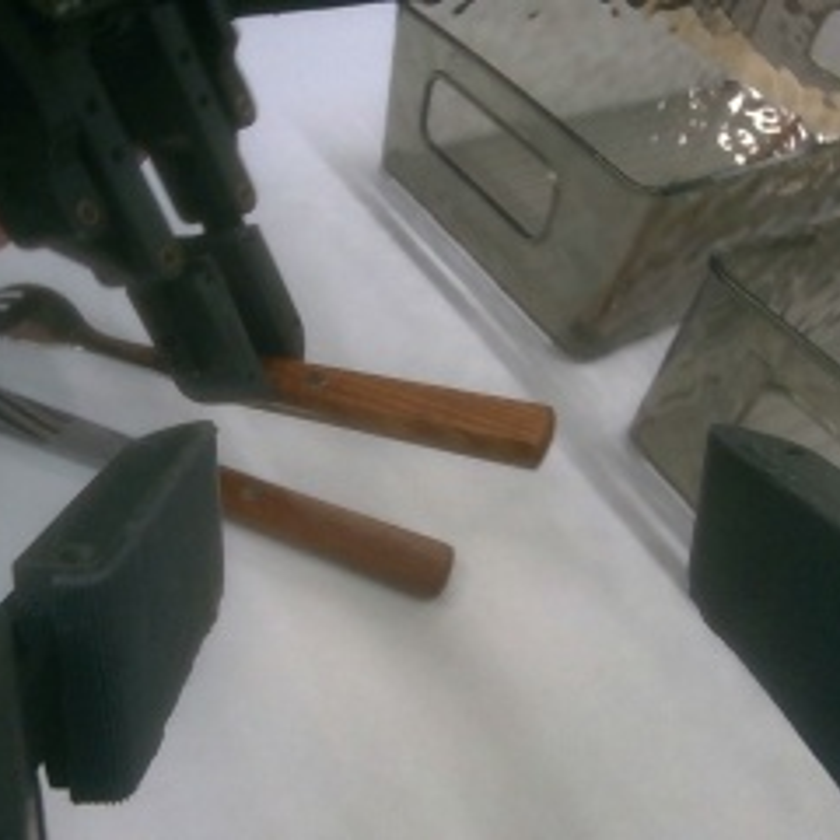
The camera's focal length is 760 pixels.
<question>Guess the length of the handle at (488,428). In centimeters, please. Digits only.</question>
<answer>7</answer>
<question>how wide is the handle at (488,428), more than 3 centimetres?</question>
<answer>No.</answer>
